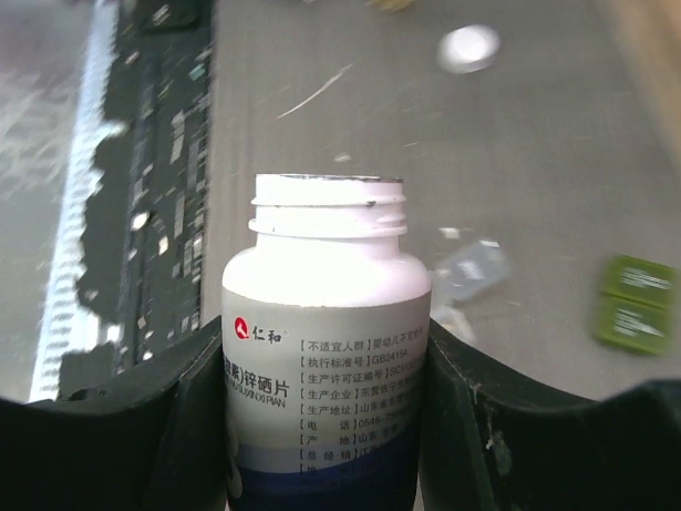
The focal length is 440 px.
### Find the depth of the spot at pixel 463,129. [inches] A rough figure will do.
About 14 inches from the camera.

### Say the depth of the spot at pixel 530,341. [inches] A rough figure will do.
Close to 11 inches.

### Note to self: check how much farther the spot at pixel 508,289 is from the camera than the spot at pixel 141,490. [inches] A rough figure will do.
The spot at pixel 508,289 sits 9 inches further back.

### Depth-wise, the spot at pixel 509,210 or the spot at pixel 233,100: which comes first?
The spot at pixel 509,210 sits closer.

